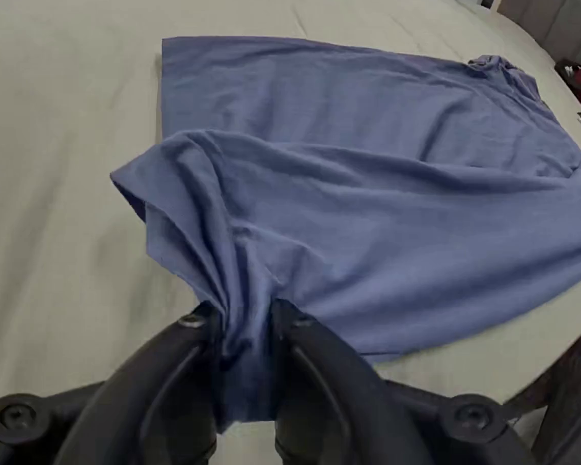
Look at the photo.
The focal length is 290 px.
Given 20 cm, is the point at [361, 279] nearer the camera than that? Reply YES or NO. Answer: YES
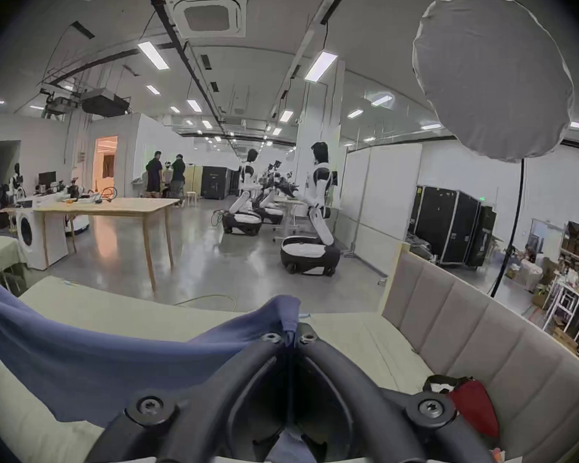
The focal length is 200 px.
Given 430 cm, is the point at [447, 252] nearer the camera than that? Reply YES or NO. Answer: YES
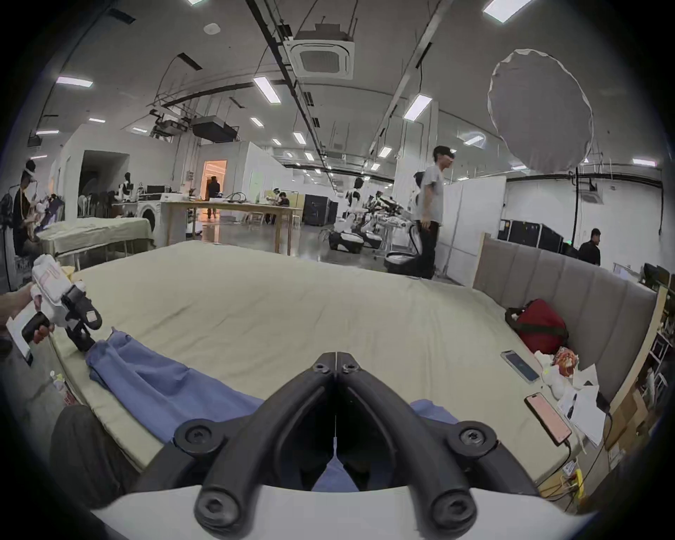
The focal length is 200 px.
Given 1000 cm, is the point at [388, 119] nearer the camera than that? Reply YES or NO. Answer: YES
